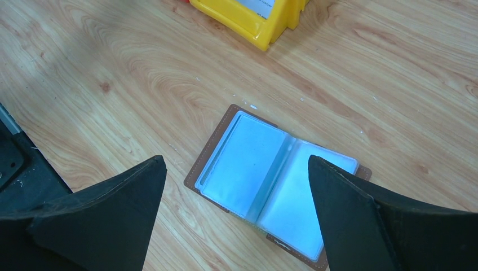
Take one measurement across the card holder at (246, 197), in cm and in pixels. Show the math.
Physical size: about 9.6 cm
Edge pixels: (254, 225), (305, 141)
Size in pixels = sqrt((305 - 254)^2 + (225 - 141)^2) = 98 px
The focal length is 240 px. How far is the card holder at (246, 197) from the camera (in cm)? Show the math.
Depth = focal length * physical size / size in pixels = 240 * 9.6 / 98 = 23.5 cm
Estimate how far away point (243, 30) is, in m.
0.264
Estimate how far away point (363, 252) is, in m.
0.083
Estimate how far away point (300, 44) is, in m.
0.285
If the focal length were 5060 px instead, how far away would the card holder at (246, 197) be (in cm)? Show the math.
Depth = focal length * physical size / size in pixels = 5060 * 9.6 / 98 = 495.7 cm
